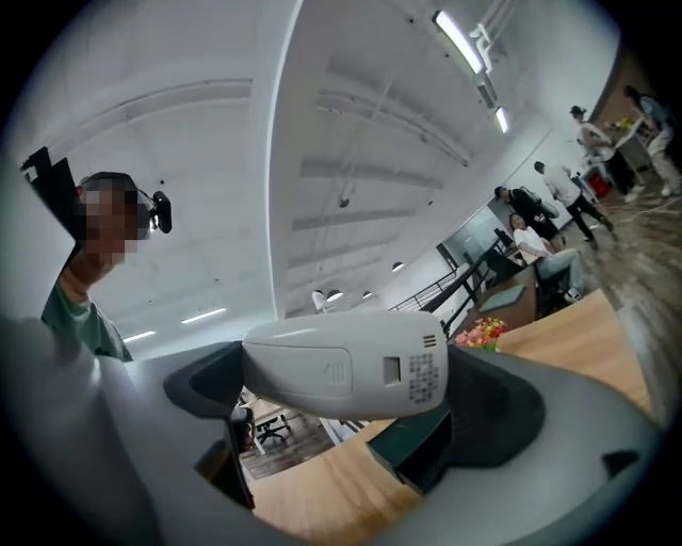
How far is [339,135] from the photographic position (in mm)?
2101

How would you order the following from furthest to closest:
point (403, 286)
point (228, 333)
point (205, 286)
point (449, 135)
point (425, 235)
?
point (403, 286) > point (425, 235) > point (228, 333) > point (205, 286) > point (449, 135)

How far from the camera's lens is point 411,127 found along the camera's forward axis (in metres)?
2.19

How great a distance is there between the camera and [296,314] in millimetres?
7205

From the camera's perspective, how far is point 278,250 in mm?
1585

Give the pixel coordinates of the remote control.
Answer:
(346, 367)

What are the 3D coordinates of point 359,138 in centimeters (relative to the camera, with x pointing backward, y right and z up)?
(-226.4, 30.1, 223.5)

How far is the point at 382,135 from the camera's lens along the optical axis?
7.725 ft

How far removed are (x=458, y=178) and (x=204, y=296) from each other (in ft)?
29.18

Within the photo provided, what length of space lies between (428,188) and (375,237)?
8.412ft

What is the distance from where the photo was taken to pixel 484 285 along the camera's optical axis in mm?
4213

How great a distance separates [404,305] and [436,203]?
4.92 meters

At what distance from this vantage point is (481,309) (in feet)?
3.28

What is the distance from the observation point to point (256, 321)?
4691 millimetres

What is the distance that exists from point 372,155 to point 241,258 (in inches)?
147.85

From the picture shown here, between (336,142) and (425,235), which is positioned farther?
(425,235)

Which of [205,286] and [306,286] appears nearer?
[205,286]

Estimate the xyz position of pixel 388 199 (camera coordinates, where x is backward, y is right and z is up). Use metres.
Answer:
(-4.435, 1.375, 2.079)
